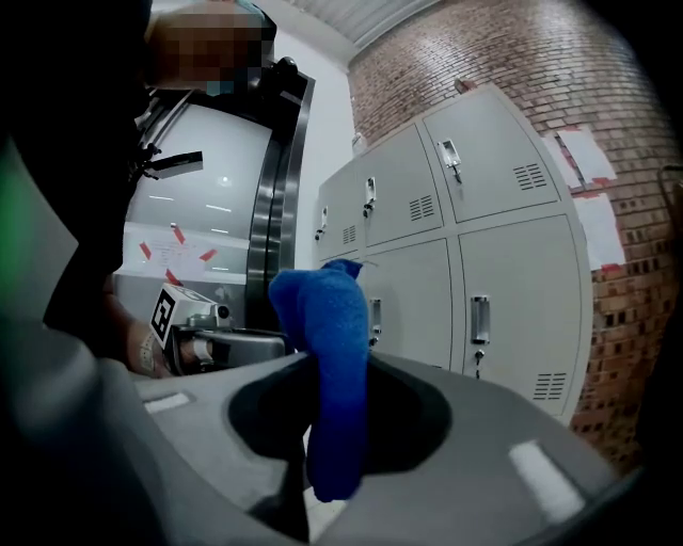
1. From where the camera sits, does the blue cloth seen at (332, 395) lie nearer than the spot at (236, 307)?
yes
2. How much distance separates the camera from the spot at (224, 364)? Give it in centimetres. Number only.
13.7
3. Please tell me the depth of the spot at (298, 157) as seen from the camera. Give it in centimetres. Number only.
79.3
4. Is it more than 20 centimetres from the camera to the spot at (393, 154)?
yes
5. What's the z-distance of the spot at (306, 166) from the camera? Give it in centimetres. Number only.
84.9
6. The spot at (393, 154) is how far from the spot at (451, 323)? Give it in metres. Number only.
0.571
